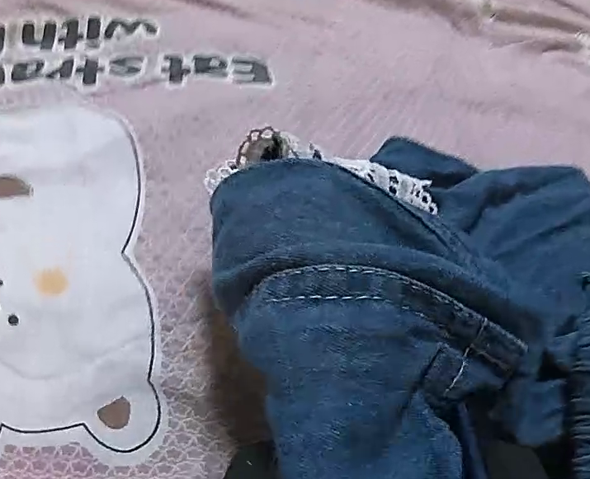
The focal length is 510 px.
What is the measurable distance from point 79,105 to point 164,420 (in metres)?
0.14

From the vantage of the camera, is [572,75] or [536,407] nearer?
[536,407]

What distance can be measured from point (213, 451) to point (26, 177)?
12.3 cm

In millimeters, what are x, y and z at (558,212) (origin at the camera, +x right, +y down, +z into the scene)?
(104, -13, 184)

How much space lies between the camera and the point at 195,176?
19.1 centimetres

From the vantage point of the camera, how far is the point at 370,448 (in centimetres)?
8.5

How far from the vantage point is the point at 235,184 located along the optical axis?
124mm

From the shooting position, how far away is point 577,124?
309 millimetres

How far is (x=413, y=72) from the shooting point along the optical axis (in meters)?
0.28

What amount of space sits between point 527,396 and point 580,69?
0.37m

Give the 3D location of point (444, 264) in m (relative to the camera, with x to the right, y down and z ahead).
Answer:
(0.031, 0.005, 0.103)

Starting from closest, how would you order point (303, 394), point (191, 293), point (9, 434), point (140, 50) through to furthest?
point (303, 394) < point (9, 434) < point (191, 293) < point (140, 50)

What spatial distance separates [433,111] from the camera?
0.865ft

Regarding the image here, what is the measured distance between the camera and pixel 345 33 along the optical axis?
0.28 m

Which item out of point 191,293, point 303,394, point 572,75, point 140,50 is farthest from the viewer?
point 572,75

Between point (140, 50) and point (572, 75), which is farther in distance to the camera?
point (572, 75)

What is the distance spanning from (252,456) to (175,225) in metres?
0.10

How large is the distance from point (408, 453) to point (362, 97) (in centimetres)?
19.9

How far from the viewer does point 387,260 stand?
100mm

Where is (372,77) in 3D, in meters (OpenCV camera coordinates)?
(0.040, -0.088, 0.265)

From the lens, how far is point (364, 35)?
0.29 metres

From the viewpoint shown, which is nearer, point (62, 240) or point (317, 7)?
point (62, 240)

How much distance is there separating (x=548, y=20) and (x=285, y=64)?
29.3 cm
